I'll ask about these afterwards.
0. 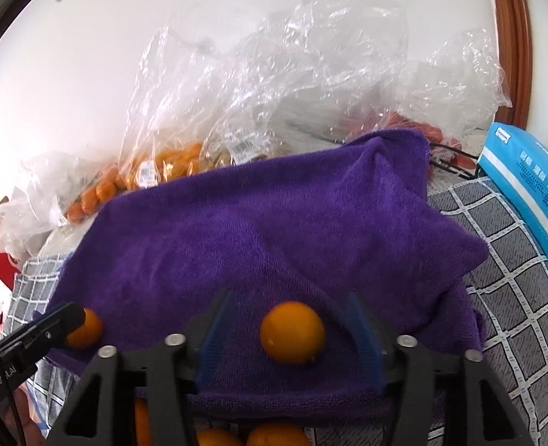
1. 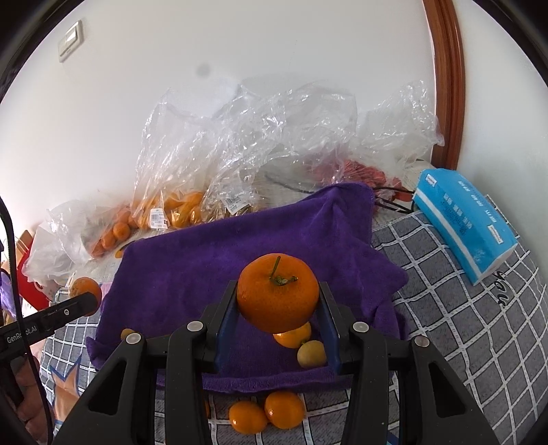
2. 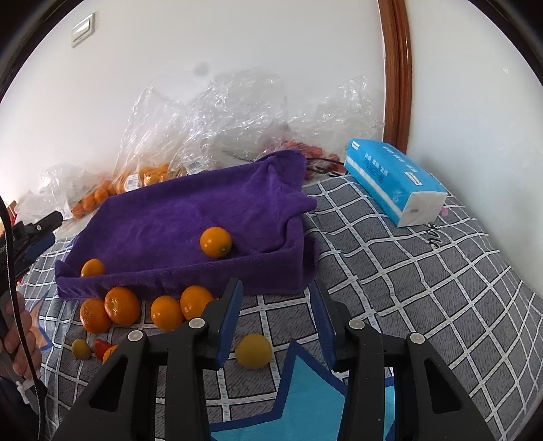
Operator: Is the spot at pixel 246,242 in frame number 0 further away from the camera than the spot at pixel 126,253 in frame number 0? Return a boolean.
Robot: False
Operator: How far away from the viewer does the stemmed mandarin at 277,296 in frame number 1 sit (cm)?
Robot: About 9.6 centimetres
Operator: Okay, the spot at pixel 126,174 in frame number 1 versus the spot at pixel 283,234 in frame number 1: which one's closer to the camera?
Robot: The spot at pixel 283,234 in frame number 1
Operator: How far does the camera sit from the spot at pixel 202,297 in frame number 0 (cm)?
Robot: About 16.6 centimetres
